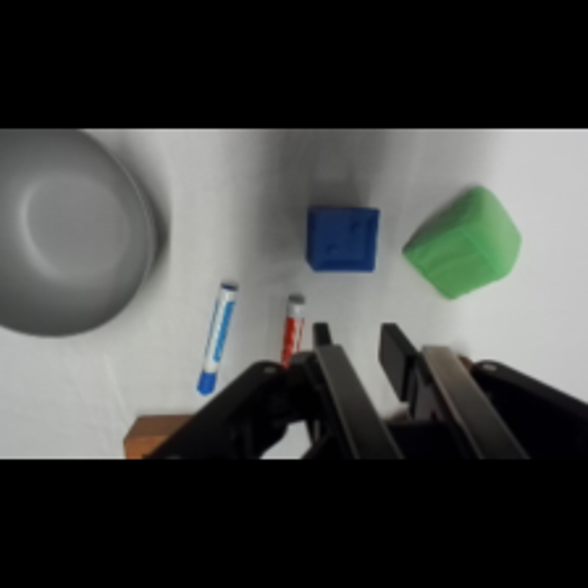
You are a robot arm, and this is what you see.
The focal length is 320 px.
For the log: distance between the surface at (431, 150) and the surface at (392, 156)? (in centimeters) 4.0 cm
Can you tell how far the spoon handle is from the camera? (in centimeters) not in frame
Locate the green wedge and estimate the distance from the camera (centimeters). (463, 242), 30.5 cm
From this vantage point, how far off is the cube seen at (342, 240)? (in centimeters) 28.4 cm
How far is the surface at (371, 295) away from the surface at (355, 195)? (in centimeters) 10.8 cm
